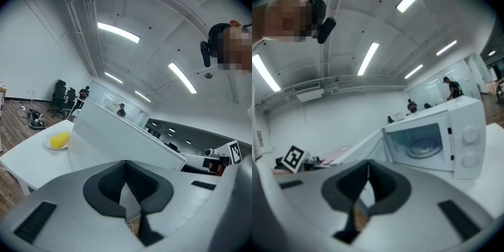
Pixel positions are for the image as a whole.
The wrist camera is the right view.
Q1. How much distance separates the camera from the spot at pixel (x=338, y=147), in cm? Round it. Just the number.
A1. 253

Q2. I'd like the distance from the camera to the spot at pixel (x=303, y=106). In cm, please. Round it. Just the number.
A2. 208

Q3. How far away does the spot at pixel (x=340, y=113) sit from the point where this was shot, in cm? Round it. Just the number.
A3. 284

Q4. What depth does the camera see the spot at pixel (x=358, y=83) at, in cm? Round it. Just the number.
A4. 319

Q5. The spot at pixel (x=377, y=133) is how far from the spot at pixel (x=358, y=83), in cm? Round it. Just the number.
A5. 359

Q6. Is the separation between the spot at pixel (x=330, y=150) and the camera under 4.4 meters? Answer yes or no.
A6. yes

